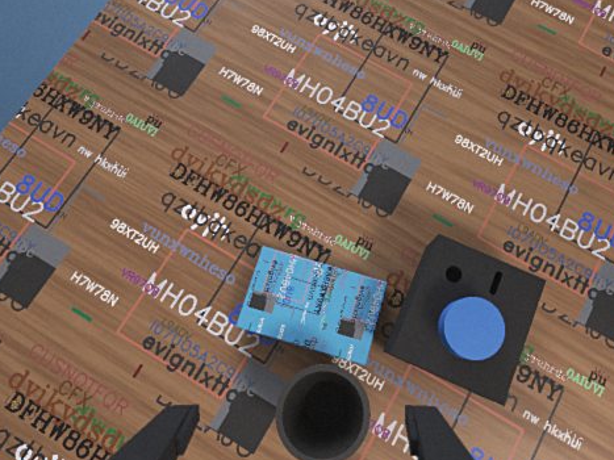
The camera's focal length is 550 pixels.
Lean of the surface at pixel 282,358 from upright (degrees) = 90
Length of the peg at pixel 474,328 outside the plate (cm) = 2.4
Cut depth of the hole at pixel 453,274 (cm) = 1.5
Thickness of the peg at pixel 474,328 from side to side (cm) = 4.2
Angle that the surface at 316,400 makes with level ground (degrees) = 0
